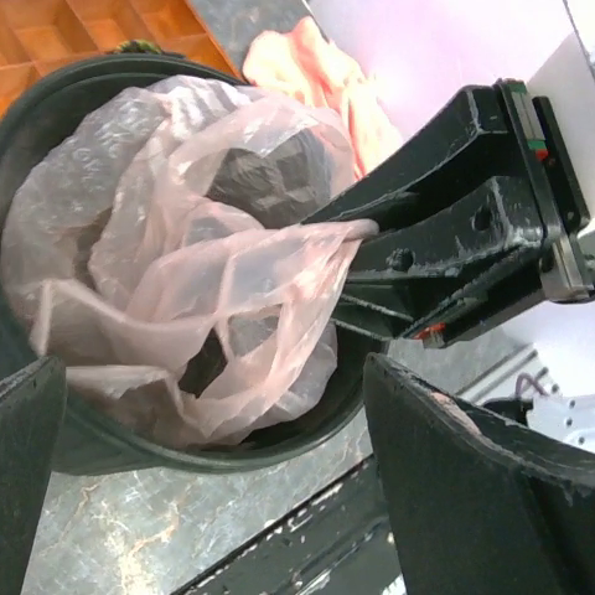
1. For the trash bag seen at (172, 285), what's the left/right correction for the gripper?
Left by 0.7in.
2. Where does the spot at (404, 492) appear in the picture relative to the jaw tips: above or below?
Below.
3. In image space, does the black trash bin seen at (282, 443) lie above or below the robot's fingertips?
Below.
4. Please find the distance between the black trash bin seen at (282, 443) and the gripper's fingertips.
5.0in.
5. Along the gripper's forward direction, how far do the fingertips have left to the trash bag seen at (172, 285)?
3.2in.
